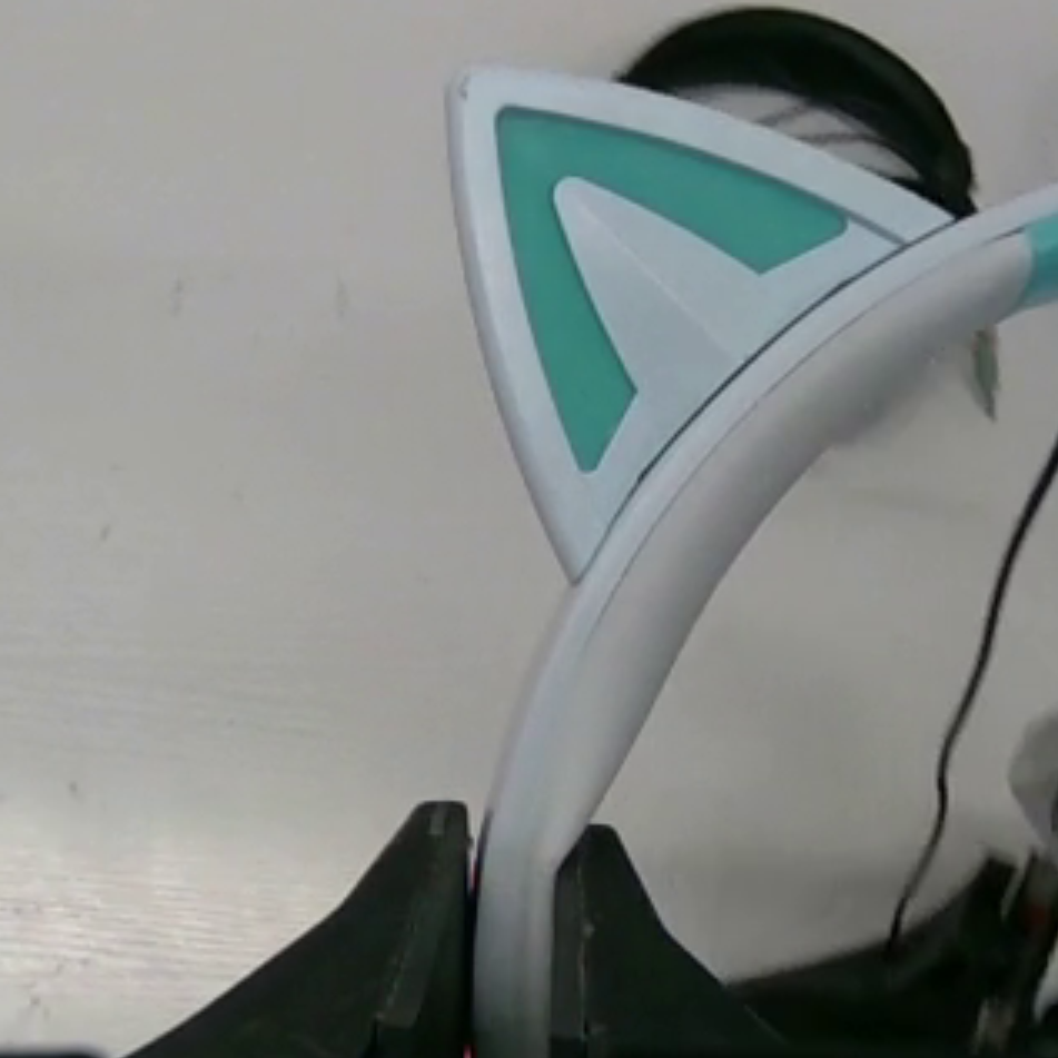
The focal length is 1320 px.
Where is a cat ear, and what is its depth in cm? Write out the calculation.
Pixel: (649, 235)
Opposite edges: (459, 84), (734, 370)
Apparent size = sqrt((734 - 459)**2 + (370 - 84)**2) = 397 px
Real size ~ 3.9 cm
Depth = focal length * real size / apparent size = 1320 * 3.9 / 397 = 13.0 cm
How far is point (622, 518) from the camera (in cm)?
12.5
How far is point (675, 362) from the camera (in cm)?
12.9
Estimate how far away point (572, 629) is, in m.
0.126
